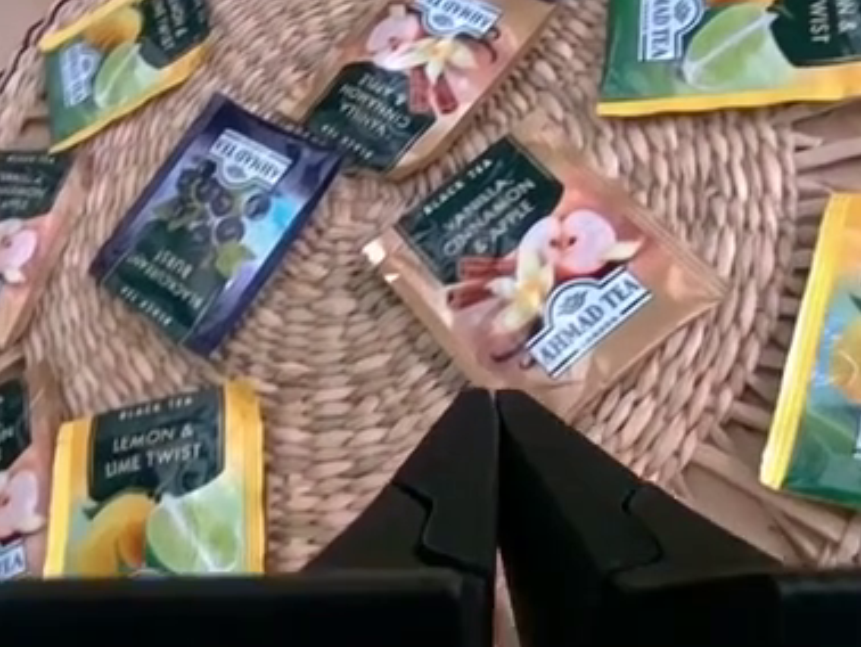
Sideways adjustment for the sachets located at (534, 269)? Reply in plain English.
Estimate: 0.6 inches to the right.
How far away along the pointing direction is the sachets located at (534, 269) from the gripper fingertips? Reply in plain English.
Something like 3.3 inches.
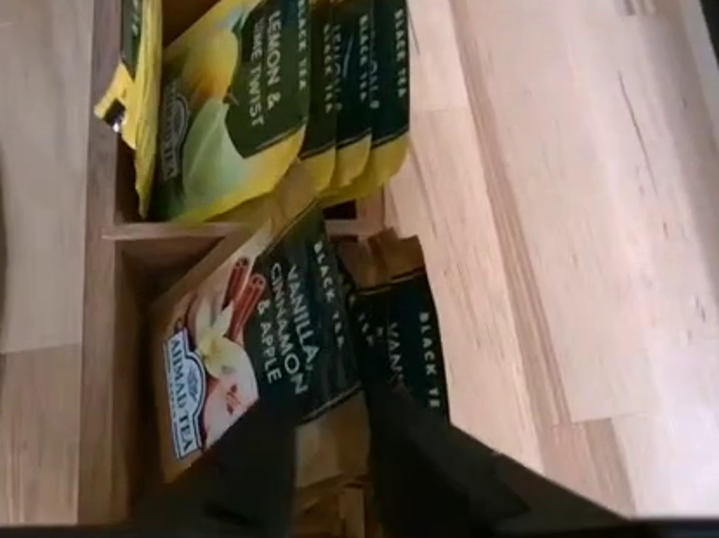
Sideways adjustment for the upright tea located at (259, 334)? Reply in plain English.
Estimate: 0.6 inches to the left.
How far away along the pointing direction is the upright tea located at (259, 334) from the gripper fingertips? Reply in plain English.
Something like 0.9 inches.
